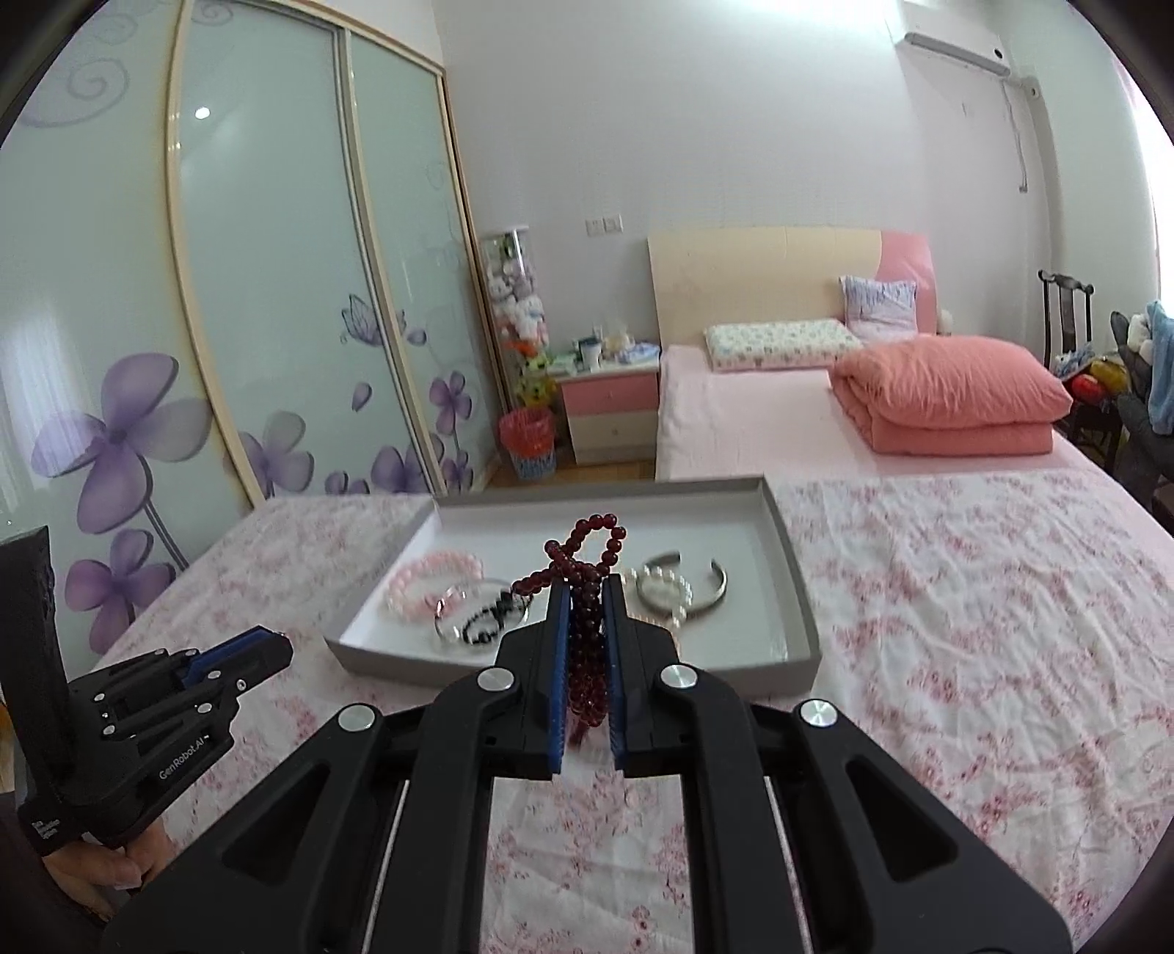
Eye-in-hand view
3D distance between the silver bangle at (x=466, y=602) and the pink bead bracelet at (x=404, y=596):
58 mm.
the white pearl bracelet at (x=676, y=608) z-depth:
286 mm.
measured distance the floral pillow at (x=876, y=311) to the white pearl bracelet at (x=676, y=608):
2077 mm.
